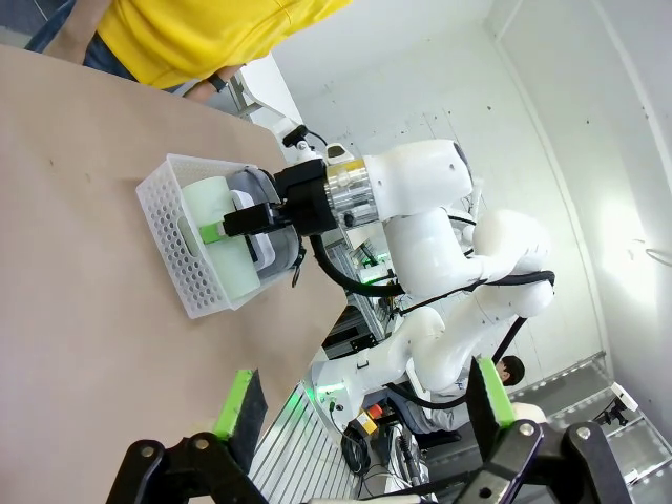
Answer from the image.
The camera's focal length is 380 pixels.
Input: Identify the one closer to the camera: point (104, 172) or point (517, 134).
Output: point (104, 172)
Input: Give the depth of point (432, 108) relative to the camera.
Output: 324 centimeters
Input: What's the depth to point (559, 252)?
Output: 319 centimeters
Input: Tell me the distance between point (104, 172) and point (517, 134).
Output: 346 centimeters
Input: Please determine how far apart point (559, 252) and point (432, 108) are.
Output: 180 centimeters
